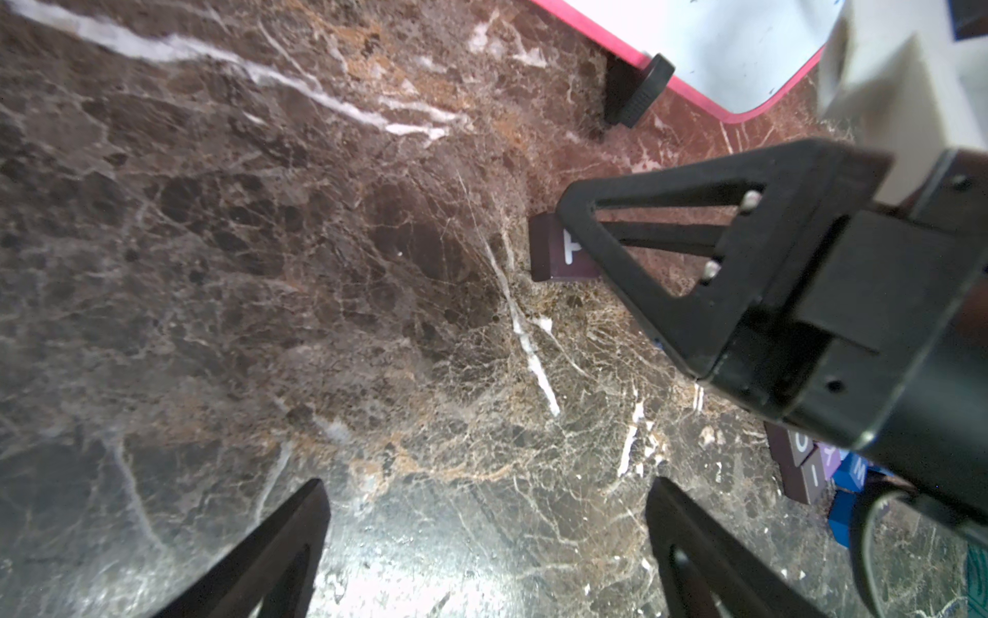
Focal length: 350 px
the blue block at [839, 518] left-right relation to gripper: right
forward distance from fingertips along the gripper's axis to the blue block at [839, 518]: 117mm
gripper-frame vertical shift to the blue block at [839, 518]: down: 193mm
